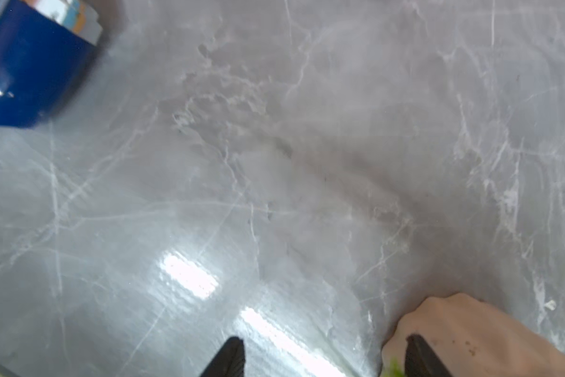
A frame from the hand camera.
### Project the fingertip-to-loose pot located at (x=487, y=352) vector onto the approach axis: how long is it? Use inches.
1.0 inches.

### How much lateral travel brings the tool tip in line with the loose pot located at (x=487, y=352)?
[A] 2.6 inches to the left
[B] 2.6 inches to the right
B

